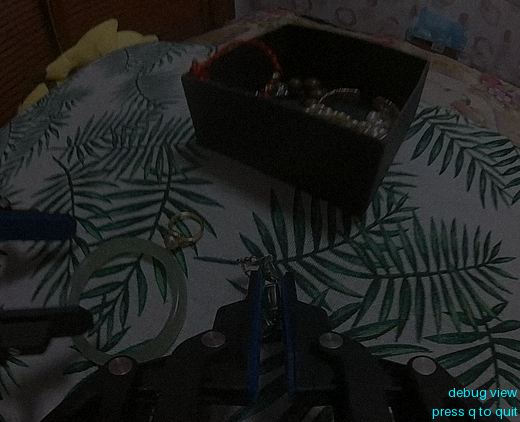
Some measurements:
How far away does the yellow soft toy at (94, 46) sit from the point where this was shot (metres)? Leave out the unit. 0.539
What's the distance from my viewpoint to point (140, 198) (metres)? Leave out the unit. 0.183
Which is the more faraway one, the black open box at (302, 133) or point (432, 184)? point (432, 184)
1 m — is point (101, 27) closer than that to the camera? Yes.
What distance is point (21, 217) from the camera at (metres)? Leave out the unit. 0.126
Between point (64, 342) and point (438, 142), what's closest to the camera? point (64, 342)
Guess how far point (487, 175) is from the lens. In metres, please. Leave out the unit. 0.177
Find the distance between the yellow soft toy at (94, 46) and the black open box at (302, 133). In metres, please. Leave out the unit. 0.666
